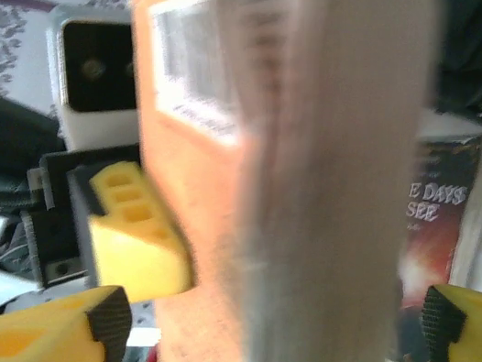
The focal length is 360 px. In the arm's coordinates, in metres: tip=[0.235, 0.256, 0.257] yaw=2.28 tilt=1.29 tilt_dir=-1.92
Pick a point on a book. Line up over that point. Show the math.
Book: at (453, 186)
Spot straight below the gripper: right of the image
Gap right in the image: about -0.078 m
Gap up in the image: about 0.130 m
Image right, in the arm's axes = (cos(yaw), sin(yaw)) = (cos(2.28), sin(2.28)) = (-0.651, 0.759)
Image up, in the arm's axes = (-sin(yaw), cos(yaw)) = (-0.759, -0.651)
Move = gap right * image right + gap up * image up = -0.078 * (-0.651, 0.759) + 0.130 * (-0.759, -0.651) = (-0.048, -0.144) m
New position = tip + move = (0.235, 0.256) + (-0.048, -0.144) = (0.187, 0.112) m
Distance to move = sqrt((-0.048)^2 + (-0.144)^2) = 0.152 m
Already lined up (within 0.02 m)? 0.152 >= 0.02, so no
